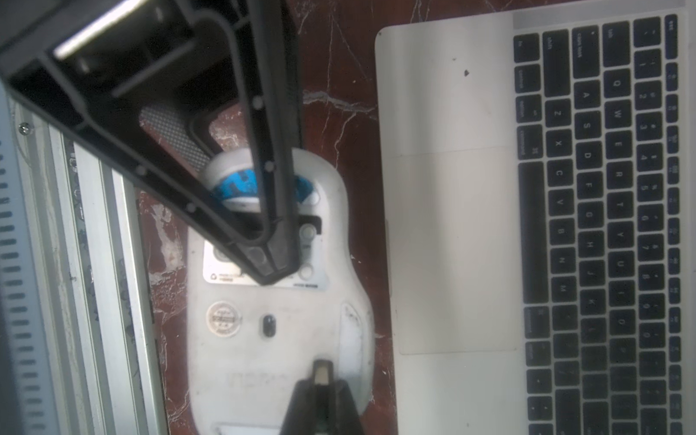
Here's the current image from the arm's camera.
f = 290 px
Is the spot at pixel (580, 129) more distant from the camera than 30 centimeters? True or false? -> False
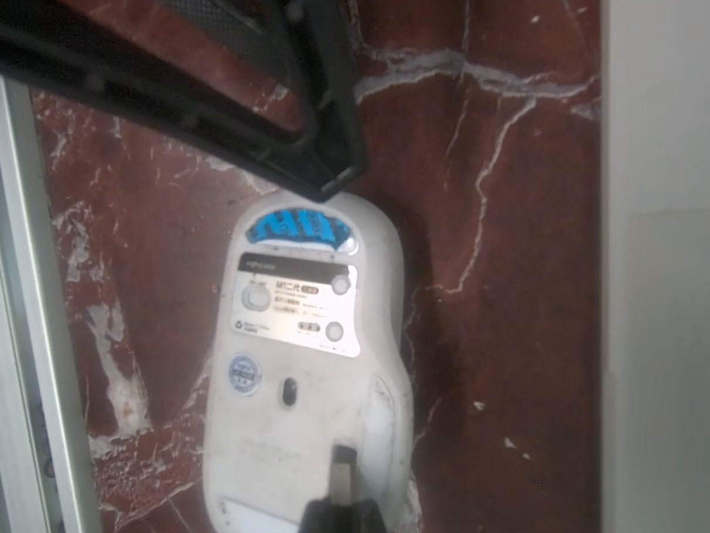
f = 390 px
Is the spot at pixel (427, 134) more distant from the camera than 6 centimeters? True or false? -> True
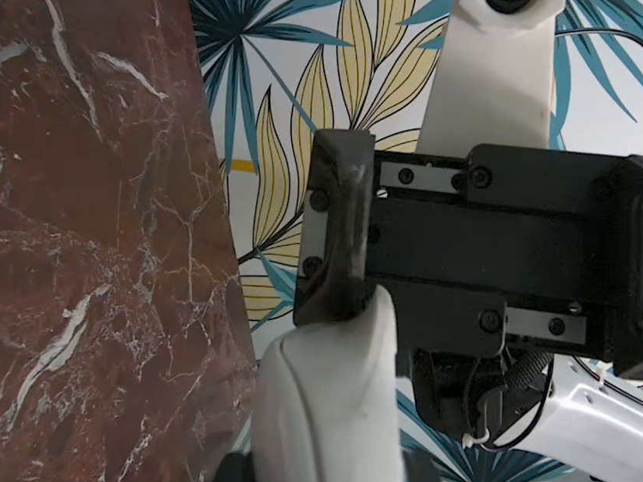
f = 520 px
Is the mouse seen at (328, 477) more distant from the camera than 5 centimeters? True or false? -> True
